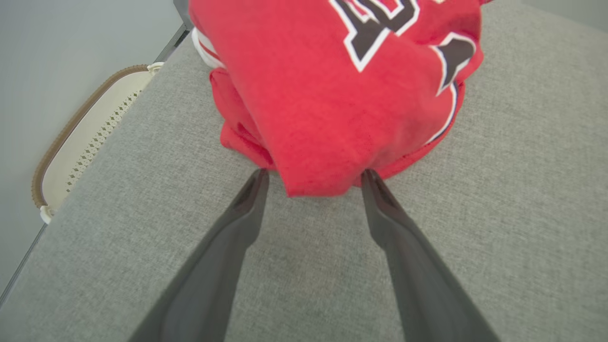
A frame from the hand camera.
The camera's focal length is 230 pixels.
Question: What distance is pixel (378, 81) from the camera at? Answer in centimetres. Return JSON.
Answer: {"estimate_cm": 7.5}

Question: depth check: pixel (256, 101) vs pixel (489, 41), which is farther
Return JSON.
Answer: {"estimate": "pixel (489, 41)"}

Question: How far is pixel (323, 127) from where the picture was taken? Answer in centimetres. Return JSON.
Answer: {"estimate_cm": 7.0}

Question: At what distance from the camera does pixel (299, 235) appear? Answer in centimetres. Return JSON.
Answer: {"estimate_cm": 12.2}

